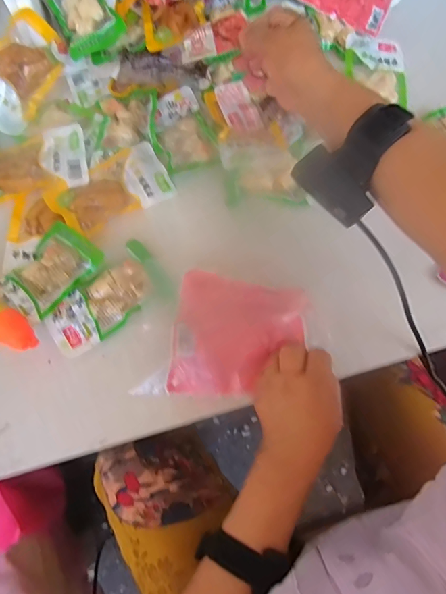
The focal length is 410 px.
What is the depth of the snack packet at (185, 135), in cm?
49.7
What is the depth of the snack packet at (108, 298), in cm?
41.9
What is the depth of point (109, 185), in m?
0.466
